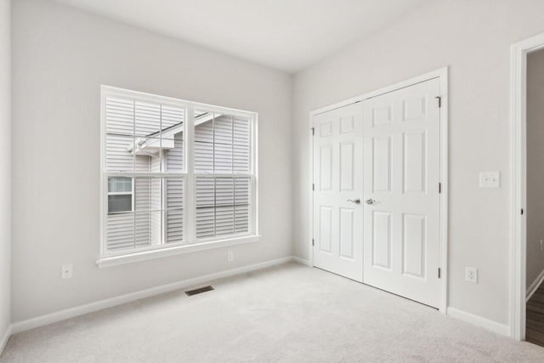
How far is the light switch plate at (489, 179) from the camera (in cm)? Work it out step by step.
Edge pixels: (478, 179), (500, 179)
Physical span ≈ 17.3 cm
Span in the image = 500 - 478 = 22 px
Focal length ≈ 280 px
Depth = focal length · physical span / span in the image = 280 · 17.3 / 22 = 220.2 cm
